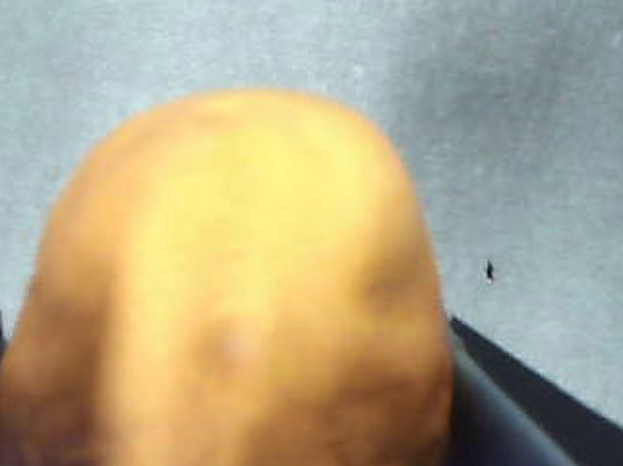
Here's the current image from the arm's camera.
Depth-wise, of the surface at x=525, y=33 and the orange-brown potato near x=229, y=343, the nearer is the orange-brown potato near x=229, y=343.
Depth-wise, of the surface at x=287, y=97 and the surface at x=616, y=153, the nearer is the surface at x=287, y=97.
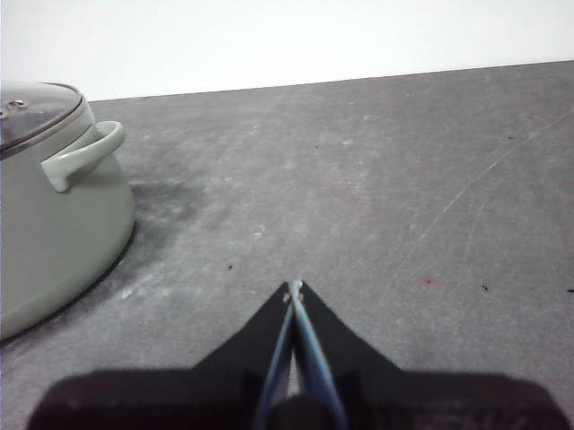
Depth-wise, of the surface at x=213, y=56 and the surface at x=104, y=199, the nearer is the surface at x=104, y=199.
Depth-wise, of the surface at x=163, y=316 and the surface at x=14, y=196, the nearer is the surface at x=14, y=196.
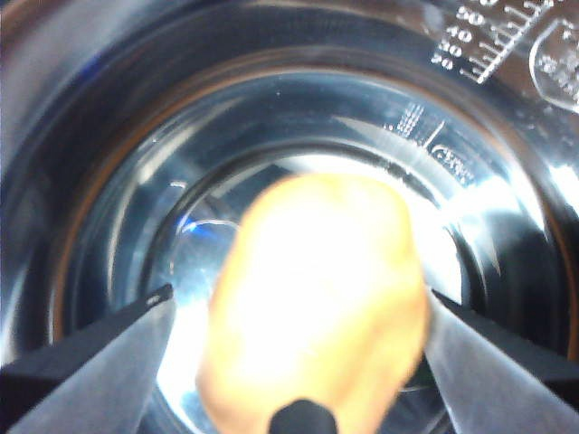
Depth-wise, of the potato near x=317, y=308 and the surface at x=136, y=52, the nearer is the potato near x=317, y=308.
Depth-wise, of the surface at x=166, y=336 and the surface at x=216, y=126, the nearer is the surface at x=166, y=336.
